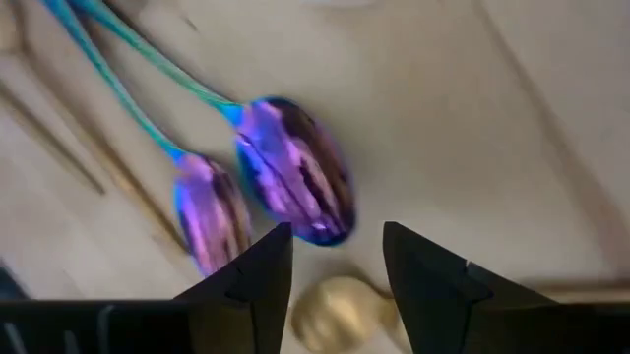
1. After a horizontal flip of this photo, the teal handle located at x=91, y=49 would be on which side of the gripper: left or right?
right
2. Would nudging the teal handle located at x=91, y=49 a little to the right in the camera's view make the gap between the teal handle located at x=91, y=49 and the gripper larger or smaller?
smaller
3. If a cloth were dragged sideways across the view toward the right, which would be the final one it met, the iridescent spoon located at x=209, y=198 or the gold spoon located at x=340, y=313?
the gold spoon
4. As a shutter curtain closes across the frame starting from the right, which is hidden last, the gold spoon located at x=340, y=313 or the iridescent spoon located at x=209, y=198?
the iridescent spoon
5. A horizontal line sweeps down the photo from the top edge. Which of the gold spoon located at x=340, y=313 or the teal handle located at x=91, y=49 does it touch first?
the teal handle
